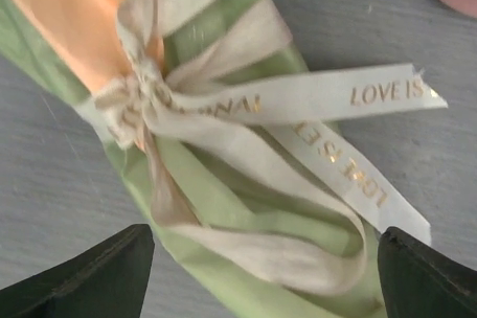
Is the tool tip left of the ribbon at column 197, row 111? Format: JSON
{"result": false}
Estimate the distance between the camera and the ribbon. (Unit: inches) Format: JSON
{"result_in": 8.6}
